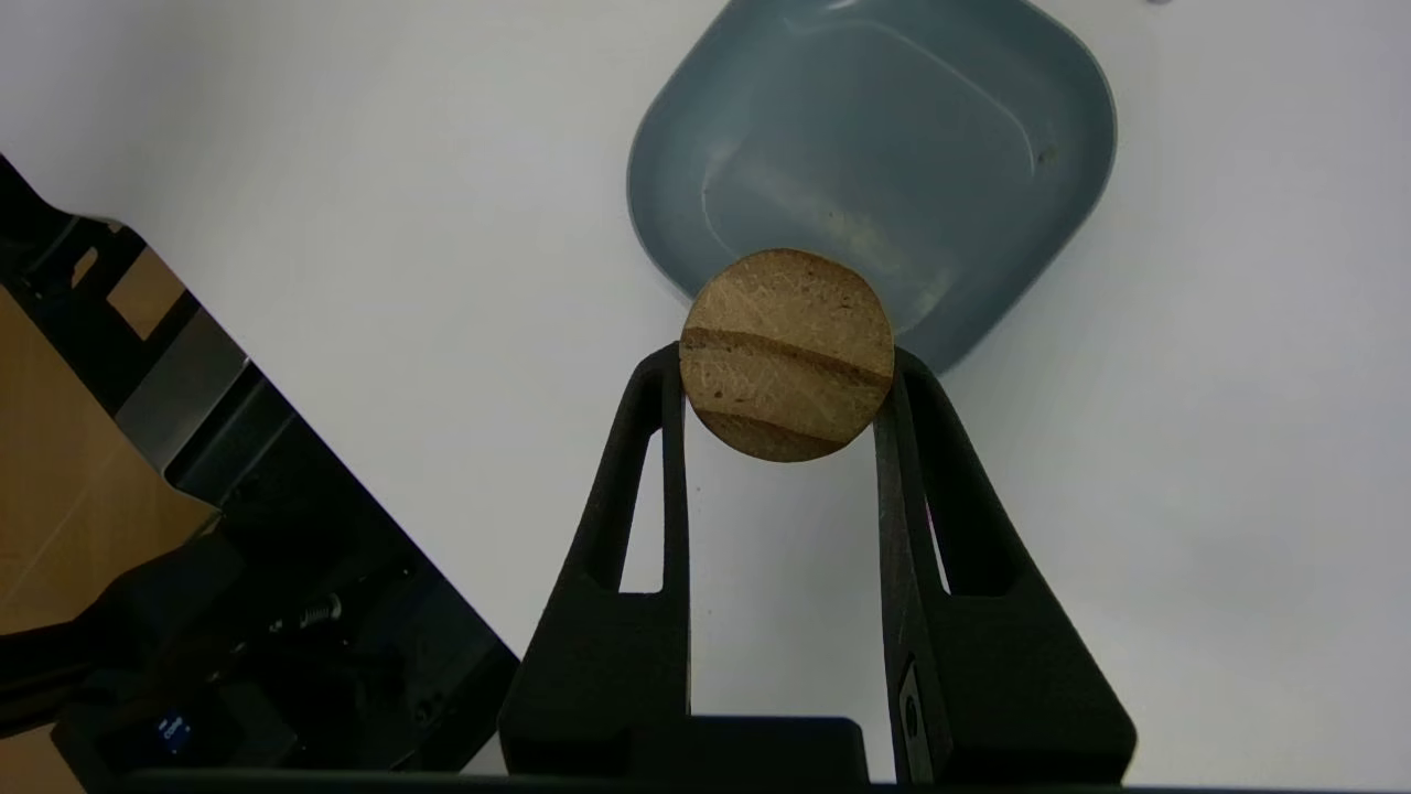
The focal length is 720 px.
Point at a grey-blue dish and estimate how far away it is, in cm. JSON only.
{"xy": [879, 133], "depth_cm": 24.5}
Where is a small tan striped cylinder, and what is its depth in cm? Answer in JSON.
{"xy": [786, 334], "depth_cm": 10.4}
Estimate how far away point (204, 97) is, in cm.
32.3
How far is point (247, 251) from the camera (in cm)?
31.2
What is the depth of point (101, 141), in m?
0.337
